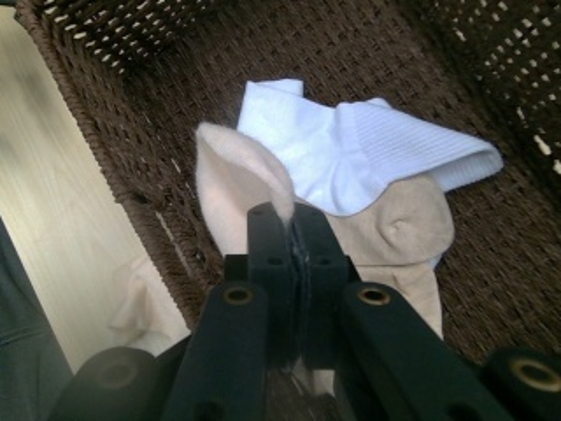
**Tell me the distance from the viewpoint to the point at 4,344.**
39.8 centimeters.

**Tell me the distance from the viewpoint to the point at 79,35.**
26.8 centimeters.

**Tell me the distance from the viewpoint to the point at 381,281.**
27.4 centimeters.

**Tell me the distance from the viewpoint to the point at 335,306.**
8.0 centimeters.

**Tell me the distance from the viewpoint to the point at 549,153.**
29.2 centimeters.

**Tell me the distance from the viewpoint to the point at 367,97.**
31.5 centimeters.

